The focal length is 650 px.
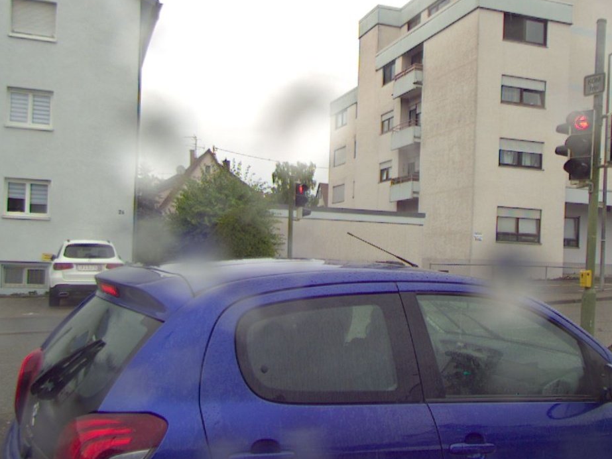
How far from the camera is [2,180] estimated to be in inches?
781

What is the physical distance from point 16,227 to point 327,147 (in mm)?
34720

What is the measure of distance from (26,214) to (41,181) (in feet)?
3.62

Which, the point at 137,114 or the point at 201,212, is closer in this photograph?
the point at 201,212

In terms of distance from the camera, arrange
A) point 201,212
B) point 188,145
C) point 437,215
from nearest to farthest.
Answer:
point 201,212 < point 437,215 < point 188,145

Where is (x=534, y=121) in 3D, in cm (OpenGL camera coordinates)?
(1064, 482, -3052)

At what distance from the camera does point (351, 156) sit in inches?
1878

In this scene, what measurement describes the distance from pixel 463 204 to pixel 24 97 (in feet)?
60.9

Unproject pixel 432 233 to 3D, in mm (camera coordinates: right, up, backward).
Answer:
(6261, -216, -32109)

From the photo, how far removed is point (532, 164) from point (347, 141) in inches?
776

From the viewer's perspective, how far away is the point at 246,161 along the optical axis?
1955 cm

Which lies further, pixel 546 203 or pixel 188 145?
pixel 188 145

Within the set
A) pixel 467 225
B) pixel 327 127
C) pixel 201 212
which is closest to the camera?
pixel 201 212

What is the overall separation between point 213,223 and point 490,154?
16.9 meters

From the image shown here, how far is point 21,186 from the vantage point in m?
20.0

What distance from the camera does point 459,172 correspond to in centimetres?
3004

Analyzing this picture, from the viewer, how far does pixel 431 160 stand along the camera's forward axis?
32.7m

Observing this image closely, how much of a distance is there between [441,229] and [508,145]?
480cm

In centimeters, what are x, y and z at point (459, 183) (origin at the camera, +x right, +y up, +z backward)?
(709, 202, -3008)

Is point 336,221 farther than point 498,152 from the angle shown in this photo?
No

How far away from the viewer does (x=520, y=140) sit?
3030 cm

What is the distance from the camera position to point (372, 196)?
3907cm

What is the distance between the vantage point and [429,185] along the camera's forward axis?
32.6 meters
